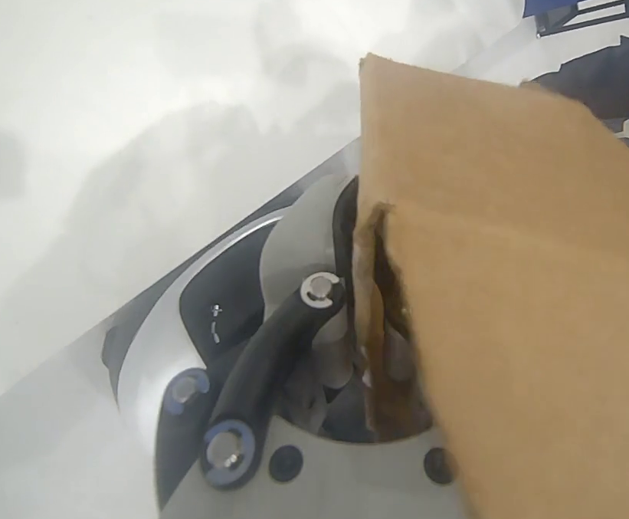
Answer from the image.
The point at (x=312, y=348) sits 8.5 cm from the camera.
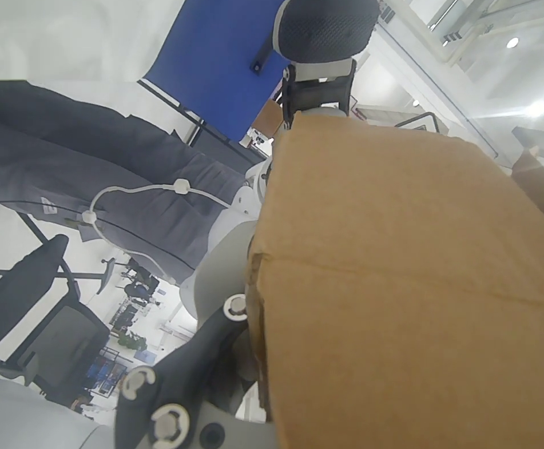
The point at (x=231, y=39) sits 49.5 cm from the camera.
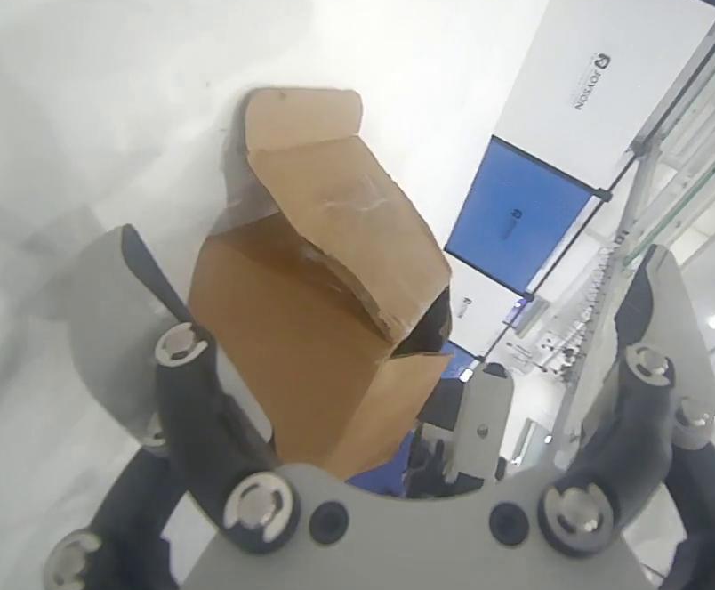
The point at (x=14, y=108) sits 8.7 cm from the camera.
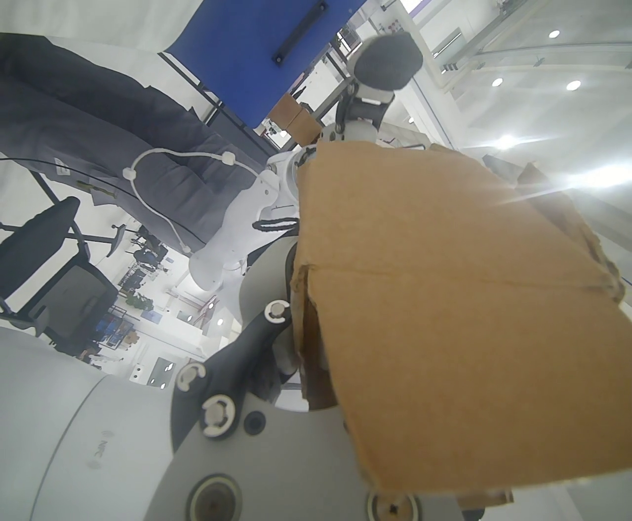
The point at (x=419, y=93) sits 416.8 cm from the camera.
